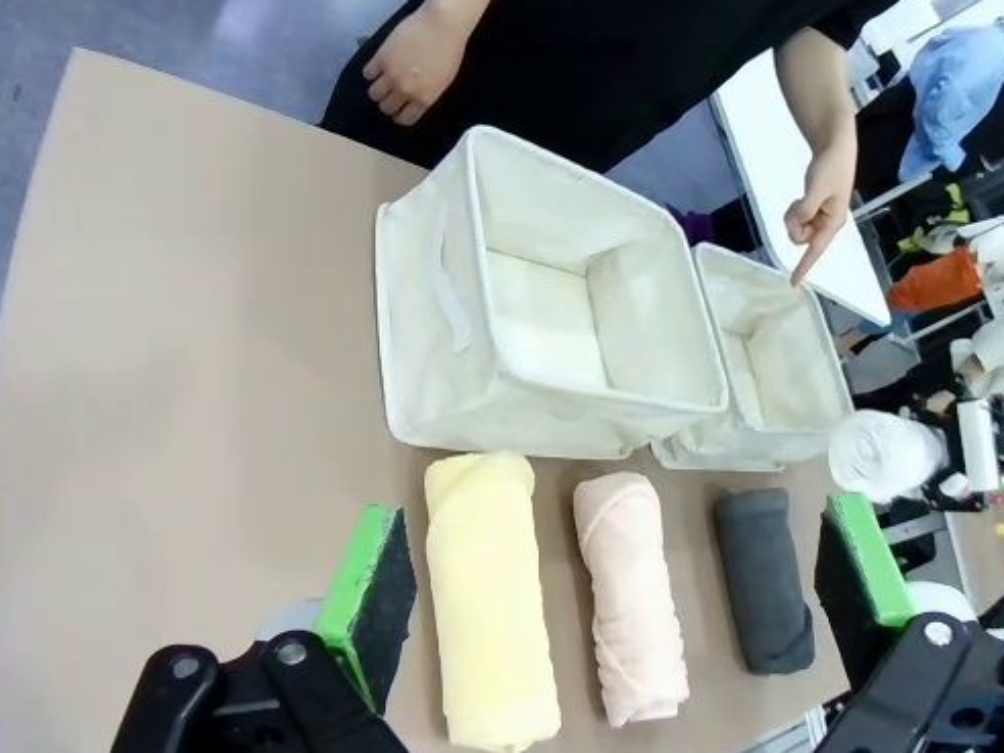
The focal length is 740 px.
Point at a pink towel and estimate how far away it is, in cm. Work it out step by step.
Pixel: (617, 509)
Edge pixels: (594, 604), (671, 592)
Apparent span = √((671 − 594)² + (604 − 592)²) = 78 px
Physical span ≈ 6.5 cm
Depth = focal length × physical span ÷ apparent span = 740 × 6.5 ÷ 78 = 61.7 cm
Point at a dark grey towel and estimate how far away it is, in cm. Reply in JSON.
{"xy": [762, 576], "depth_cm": 72.7}
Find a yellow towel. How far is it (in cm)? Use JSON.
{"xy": [494, 651], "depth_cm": 45.0}
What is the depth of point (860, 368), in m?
4.04
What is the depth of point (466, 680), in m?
0.44
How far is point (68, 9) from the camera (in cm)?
125.4
